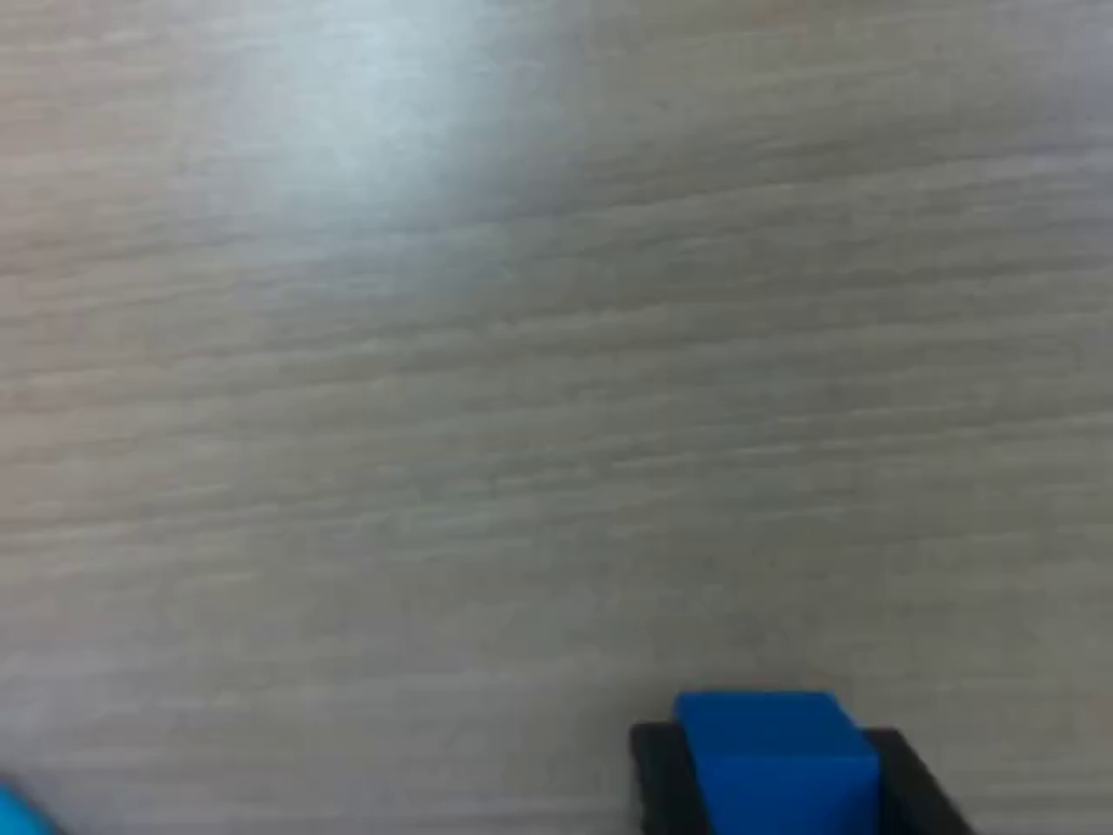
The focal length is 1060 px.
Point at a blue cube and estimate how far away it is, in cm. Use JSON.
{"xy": [786, 766], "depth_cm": 15.6}
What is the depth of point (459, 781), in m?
0.191
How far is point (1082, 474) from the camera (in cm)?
17.3
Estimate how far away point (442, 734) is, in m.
0.190
